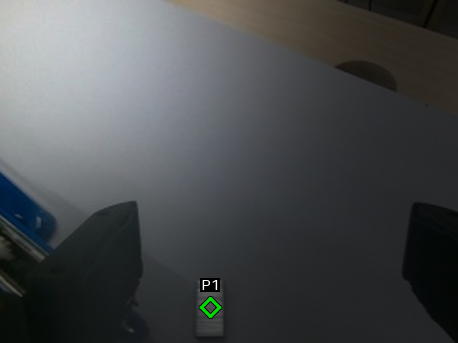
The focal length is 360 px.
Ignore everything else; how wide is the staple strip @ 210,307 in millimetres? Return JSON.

{"result_mm": 12}

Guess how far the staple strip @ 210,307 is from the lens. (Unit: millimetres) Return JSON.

{"result_mm": 158}

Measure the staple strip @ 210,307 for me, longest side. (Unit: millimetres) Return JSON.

{"result_mm": 24}

